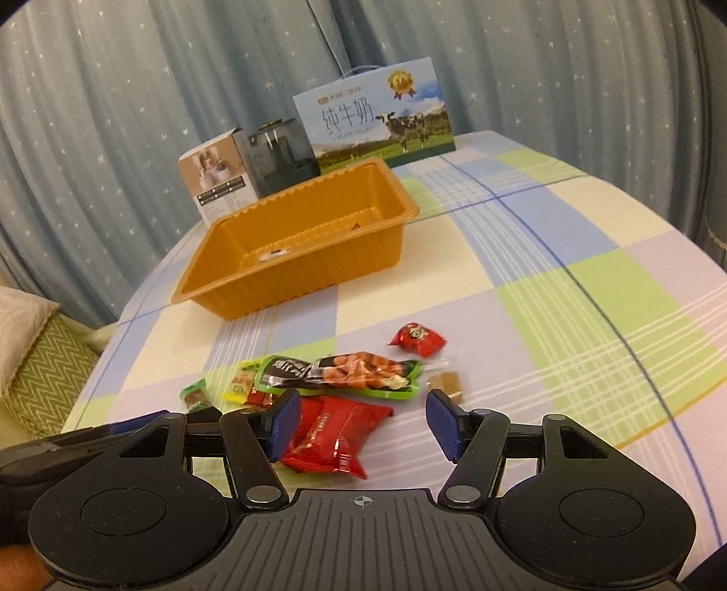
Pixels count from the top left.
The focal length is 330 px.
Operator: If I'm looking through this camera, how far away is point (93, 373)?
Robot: 0.402 m
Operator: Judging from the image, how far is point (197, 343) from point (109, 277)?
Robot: 0.978 m
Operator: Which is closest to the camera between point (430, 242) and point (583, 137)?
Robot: Point (430, 242)
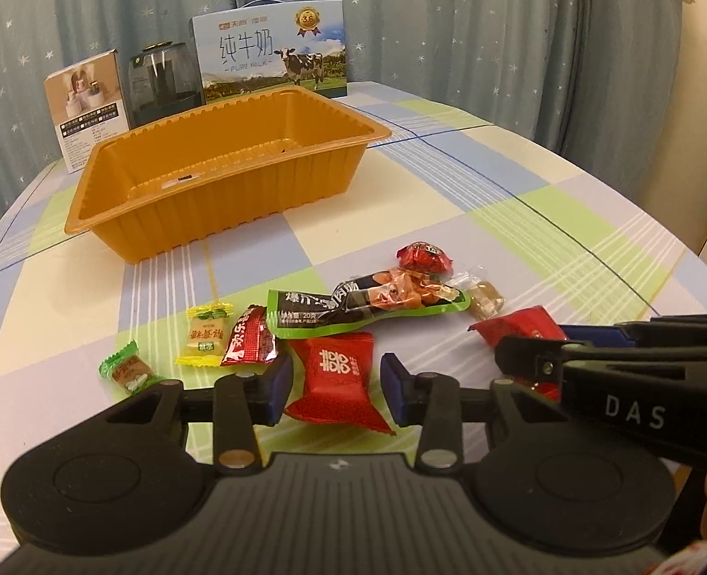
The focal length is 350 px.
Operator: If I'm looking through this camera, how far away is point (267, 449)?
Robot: 0.149 m
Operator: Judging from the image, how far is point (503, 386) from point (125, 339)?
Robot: 0.222 m
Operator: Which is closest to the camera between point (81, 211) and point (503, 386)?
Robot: Point (503, 386)
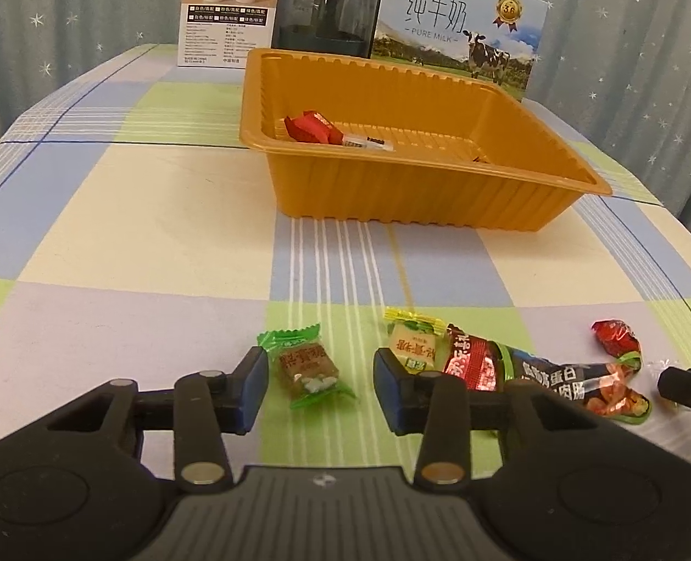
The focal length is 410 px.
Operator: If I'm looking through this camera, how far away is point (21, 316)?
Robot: 0.162 m
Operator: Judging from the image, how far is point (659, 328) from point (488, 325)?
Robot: 0.171 m
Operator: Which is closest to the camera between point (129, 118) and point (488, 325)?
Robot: Point (488, 325)
